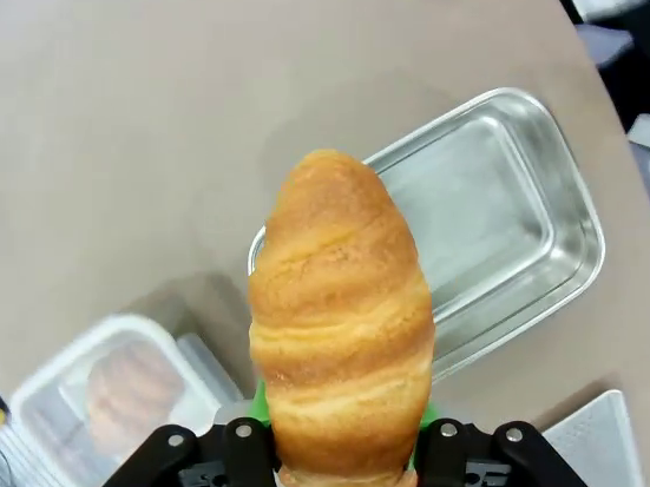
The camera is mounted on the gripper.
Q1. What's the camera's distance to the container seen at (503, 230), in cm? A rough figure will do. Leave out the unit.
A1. 26

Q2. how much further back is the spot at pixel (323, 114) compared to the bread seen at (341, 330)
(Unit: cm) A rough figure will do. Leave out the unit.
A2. 16

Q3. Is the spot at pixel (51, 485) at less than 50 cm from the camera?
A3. No

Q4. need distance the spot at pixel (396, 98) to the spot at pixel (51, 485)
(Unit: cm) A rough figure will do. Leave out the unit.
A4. 149

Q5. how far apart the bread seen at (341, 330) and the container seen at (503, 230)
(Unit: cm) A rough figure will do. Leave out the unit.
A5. 20

